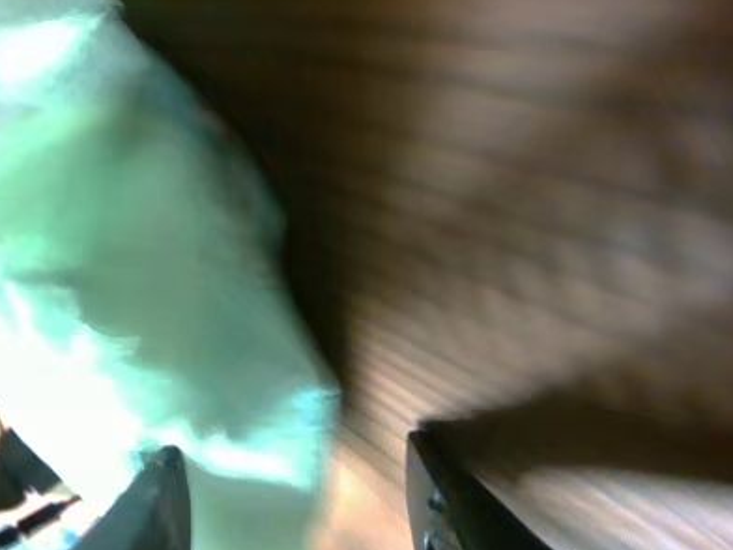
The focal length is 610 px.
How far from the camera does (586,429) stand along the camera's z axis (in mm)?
67

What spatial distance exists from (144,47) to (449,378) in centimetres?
6.5

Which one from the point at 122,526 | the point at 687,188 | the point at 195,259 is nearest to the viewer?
the point at 687,188

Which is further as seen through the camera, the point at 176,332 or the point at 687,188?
the point at 176,332

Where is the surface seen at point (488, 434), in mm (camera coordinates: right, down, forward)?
(15, 21, 81)

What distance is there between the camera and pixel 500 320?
66 millimetres

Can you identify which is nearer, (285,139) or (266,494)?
(285,139)

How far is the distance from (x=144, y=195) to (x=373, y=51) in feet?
0.141

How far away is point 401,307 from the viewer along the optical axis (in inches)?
3.10

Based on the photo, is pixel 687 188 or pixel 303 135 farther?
pixel 303 135

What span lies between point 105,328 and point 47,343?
1.3 centimetres

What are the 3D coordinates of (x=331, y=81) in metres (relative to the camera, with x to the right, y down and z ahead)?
(-0.004, -0.020, 0.063)

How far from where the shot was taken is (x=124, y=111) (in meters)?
0.084

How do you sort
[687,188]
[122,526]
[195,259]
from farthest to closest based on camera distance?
1. [195,259]
2. [122,526]
3. [687,188]

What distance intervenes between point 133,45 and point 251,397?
0.056 meters

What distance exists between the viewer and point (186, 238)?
0.276ft

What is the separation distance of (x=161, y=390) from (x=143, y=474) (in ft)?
0.045

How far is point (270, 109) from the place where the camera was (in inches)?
2.94

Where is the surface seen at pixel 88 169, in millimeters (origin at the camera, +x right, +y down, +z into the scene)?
(-41, -16, 84)

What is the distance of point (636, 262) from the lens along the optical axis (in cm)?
5.0

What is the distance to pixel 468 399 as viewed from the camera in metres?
0.080

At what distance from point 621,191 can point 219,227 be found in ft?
0.180

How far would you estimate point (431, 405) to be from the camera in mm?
88
